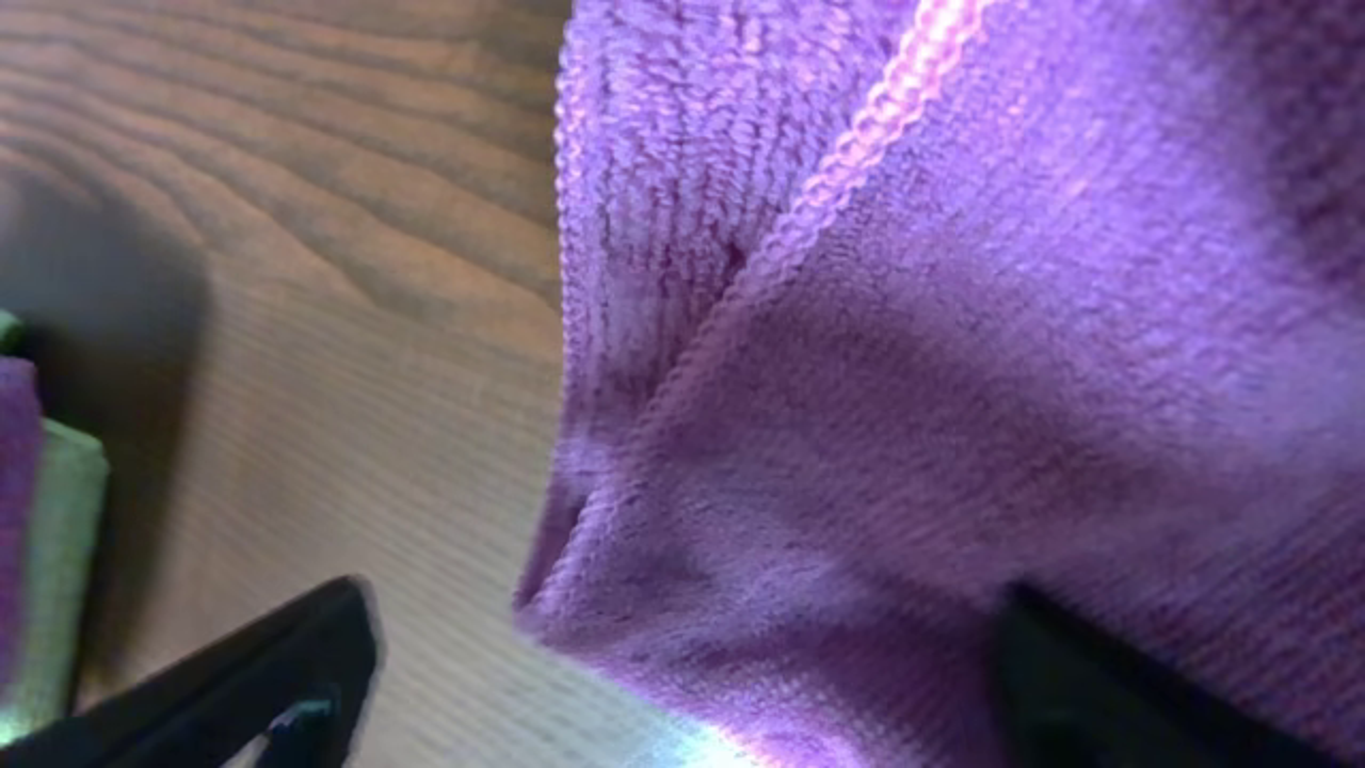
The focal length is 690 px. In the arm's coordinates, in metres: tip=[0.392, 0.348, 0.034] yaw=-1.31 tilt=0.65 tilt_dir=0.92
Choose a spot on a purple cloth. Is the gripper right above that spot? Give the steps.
Purple cloth: pixel (965, 323)
Where the gripper would land: (698, 620)
Gap right in the image ≈ 0.037 m
Gap up in the image ≈ 0.040 m
Image right, in the arm's axes = (cos(yaw), sin(yaw)) = (cos(-1.31), sin(-1.31)) = (0.258, -0.966)
Image up, in the arm's axes = (-sin(yaw), cos(yaw)) = (0.966, 0.258)
Move = gap right * image right + gap up * image up = 0.037 * (0.258, -0.966) + 0.040 * (0.966, 0.258) = (0.048, -0.025) m
Target = tip + move = (0.392, 0.348) + (0.048, -0.025) = (0.440, 0.323) m
Length of the move = sqrt(0.048^2 + (-0.025)^2) = 0.054 m
Lined up (within 0.02 m)? 0.054 >= 0.02, so no
